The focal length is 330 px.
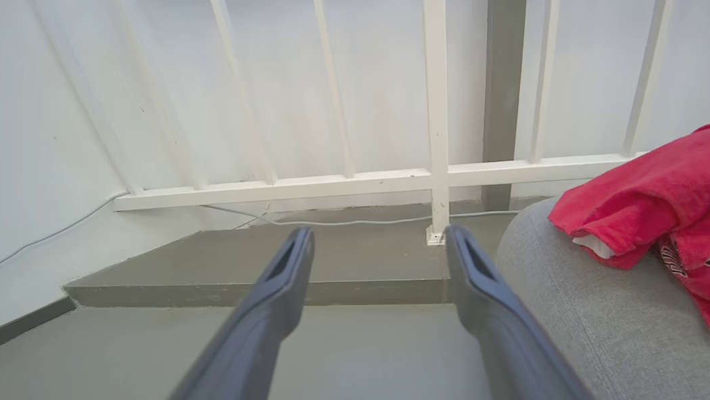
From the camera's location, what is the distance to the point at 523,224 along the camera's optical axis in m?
0.435

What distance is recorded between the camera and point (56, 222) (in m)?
0.832

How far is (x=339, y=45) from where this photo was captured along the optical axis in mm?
862

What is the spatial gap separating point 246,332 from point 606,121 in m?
1.080

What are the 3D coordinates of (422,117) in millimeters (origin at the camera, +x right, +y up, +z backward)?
(191, 231, -918)

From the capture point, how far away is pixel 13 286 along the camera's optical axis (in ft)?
2.678

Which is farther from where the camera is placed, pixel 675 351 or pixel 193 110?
pixel 193 110

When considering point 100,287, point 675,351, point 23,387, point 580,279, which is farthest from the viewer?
point 100,287

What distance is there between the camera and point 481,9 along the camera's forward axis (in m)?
0.789

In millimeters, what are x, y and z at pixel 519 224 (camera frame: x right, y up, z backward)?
(227, -34, -441)

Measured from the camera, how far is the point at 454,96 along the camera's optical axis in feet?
2.945

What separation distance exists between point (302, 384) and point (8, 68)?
0.900 meters

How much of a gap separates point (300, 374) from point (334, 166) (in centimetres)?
59.2

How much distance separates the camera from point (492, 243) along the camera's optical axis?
2.525 ft

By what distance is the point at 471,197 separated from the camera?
1009mm

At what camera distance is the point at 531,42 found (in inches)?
29.56

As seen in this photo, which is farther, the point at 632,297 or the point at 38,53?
the point at 38,53

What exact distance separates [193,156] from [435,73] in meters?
0.594

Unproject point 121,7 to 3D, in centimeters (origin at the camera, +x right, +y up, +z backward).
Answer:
(-46.3, 38.2, -65.8)

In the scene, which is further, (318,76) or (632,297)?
(318,76)

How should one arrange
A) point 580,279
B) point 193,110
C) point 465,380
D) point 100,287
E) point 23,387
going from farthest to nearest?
point 193,110, point 100,287, point 23,387, point 465,380, point 580,279

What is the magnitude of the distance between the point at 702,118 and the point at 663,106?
116 millimetres

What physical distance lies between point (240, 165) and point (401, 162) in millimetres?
522
